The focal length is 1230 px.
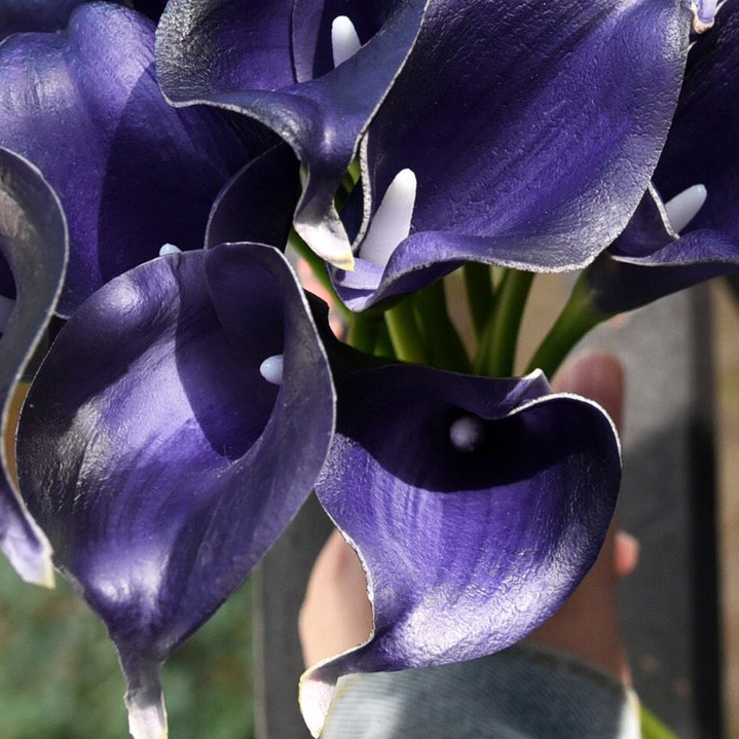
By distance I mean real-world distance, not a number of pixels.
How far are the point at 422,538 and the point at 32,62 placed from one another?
5.4 inches

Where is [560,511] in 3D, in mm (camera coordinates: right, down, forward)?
(39, 28, 253)

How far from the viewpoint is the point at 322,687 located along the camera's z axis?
0.24m

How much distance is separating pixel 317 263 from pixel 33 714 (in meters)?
1.39

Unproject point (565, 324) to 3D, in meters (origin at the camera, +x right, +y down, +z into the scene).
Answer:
(0.06, -0.01, 0.35)

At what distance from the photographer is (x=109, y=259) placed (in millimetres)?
271

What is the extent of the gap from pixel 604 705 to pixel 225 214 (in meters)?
0.27

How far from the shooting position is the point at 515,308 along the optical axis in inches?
13.9

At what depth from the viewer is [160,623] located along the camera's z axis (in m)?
0.22

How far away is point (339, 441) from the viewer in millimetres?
257

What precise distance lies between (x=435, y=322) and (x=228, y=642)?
1.37 meters

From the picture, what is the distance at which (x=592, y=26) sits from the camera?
259mm

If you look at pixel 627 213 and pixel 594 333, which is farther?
pixel 594 333

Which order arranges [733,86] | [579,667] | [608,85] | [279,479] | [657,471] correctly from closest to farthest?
[279,479] < [608,85] < [733,86] < [579,667] < [657,471]

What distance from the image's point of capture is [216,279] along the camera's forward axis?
24 cm

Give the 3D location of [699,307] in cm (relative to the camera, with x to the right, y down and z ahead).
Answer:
(19, -4, 71)

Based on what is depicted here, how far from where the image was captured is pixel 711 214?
1.01 feet

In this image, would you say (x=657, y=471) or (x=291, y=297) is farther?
(x=657, y=471)

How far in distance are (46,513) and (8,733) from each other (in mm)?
1456

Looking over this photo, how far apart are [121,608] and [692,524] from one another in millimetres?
527

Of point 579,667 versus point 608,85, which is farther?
point 579,667

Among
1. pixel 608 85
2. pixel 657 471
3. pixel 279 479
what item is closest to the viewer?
pixel 279 479

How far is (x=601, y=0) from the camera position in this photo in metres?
0.26
